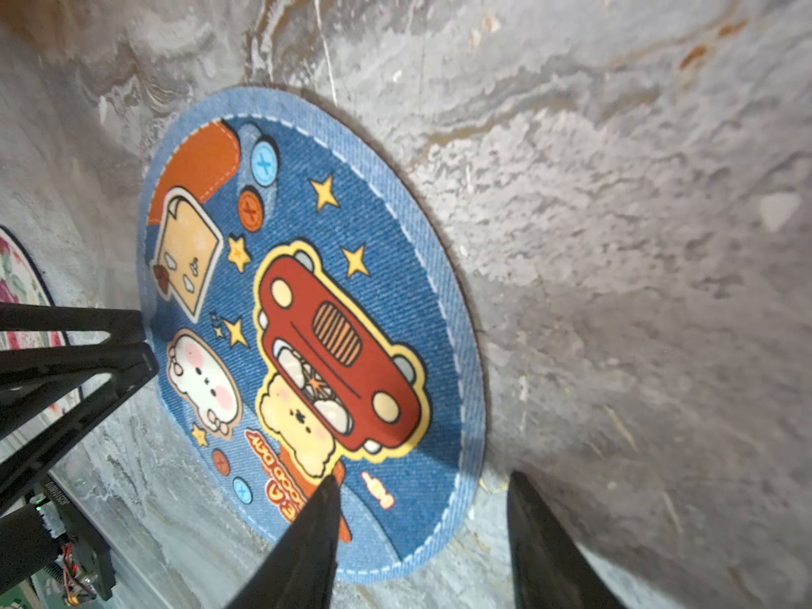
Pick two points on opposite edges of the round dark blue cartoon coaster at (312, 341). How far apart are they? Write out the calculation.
Actual span ≈ 17.6 cm
Edge pixels: (170, 128), (449, 538)
Span in the image = √((449 - 170)² + (538 - 128)²) = 496 px
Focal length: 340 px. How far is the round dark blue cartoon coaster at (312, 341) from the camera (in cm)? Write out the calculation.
Distance = focal length · actual span / span in the image = 340 · 17.6 / 496 = 12.1 cm
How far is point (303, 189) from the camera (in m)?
0.11
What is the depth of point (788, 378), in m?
0.06
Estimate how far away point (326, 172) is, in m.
0.10
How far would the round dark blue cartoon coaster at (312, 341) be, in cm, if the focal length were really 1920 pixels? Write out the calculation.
Distance = focal length · actual span / span in the image = 1920 · 17.6 / 496 = 68.1 cm
